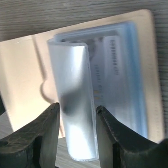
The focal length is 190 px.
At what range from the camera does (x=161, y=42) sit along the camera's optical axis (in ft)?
0.420

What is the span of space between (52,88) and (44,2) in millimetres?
74

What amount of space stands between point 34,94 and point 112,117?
0.306ft

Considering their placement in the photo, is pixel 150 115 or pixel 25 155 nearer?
pixel 25 155

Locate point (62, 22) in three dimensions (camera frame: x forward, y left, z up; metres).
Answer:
(0.163, 0.018, 0.052)

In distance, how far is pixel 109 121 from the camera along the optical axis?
0.105 m

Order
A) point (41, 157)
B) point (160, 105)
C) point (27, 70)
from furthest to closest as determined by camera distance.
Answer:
point (27, 70)
point (160, 105)
point (41, 157)

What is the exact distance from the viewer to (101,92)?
150 millimetres

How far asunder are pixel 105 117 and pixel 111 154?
4.0 cm

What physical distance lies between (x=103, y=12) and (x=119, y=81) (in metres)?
0.052

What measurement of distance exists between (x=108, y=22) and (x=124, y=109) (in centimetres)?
6.6

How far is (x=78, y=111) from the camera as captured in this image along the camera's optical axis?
14.3cm

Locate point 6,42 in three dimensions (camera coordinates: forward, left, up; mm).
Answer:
(166, 68, 36)

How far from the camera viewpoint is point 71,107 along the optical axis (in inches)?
5.64

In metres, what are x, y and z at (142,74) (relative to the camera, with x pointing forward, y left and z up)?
(0.133, -0.040, 0.006)

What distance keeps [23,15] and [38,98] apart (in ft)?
0.266

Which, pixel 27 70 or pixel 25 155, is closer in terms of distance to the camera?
pixel 25 155

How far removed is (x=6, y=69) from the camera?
179mm

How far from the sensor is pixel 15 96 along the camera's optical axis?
0.624 ft

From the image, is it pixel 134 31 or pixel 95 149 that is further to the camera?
pixel 95 149

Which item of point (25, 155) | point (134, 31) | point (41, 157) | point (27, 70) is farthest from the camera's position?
point (27, 70)

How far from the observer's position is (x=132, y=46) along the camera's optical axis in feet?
0.415

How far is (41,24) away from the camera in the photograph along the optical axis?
0.176 m
